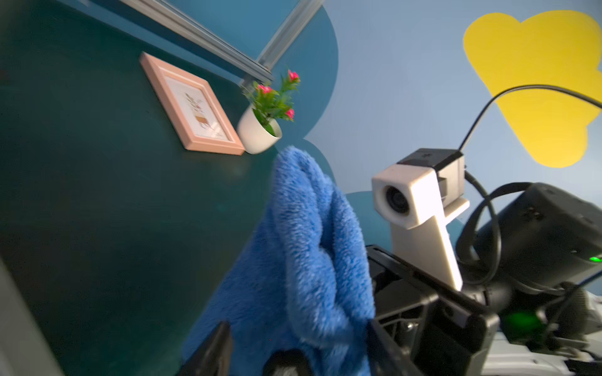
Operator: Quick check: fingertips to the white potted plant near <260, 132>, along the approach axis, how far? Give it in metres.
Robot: about 0.397 metres
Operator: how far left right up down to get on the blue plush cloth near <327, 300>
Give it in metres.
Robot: right by 0.011 metres, then up by 0.016 metres
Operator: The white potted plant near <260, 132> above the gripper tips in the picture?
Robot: yes
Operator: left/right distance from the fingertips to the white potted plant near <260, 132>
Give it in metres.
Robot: left by 0.082 metres
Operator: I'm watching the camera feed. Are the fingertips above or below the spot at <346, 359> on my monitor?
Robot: above
